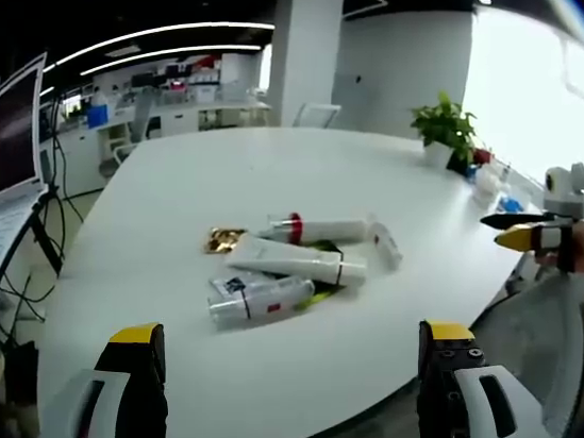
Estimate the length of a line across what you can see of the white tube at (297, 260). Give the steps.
Physical size: about 19.0 cm
Edge pixels: (234, 249), (365, 272)
Apparent size = sqrt((365 - 234)^2 + (272 - 249)^2) = 133 px
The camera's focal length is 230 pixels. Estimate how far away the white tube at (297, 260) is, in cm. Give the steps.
Distance from the camera = focal length * physical size / apparent size = 230 * 19.0 / 133 = 32.9 cm
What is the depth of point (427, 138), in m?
0.83
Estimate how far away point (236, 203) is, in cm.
45.8
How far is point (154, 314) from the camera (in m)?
0.23
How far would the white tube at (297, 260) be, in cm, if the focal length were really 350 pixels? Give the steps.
Distance from the camera = focal length * physical size / apparent size = 350 * 19.0 / 133 = 50.0 cm
